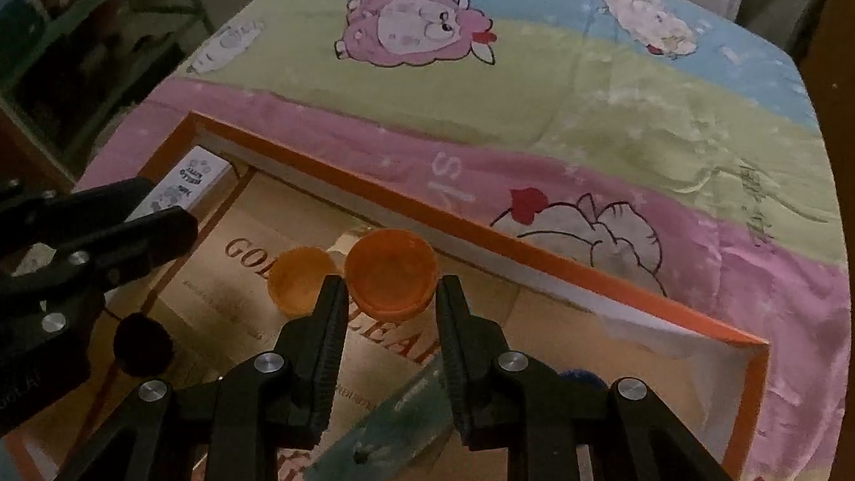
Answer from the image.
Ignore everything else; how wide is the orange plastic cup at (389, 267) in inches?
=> 1.2 inches
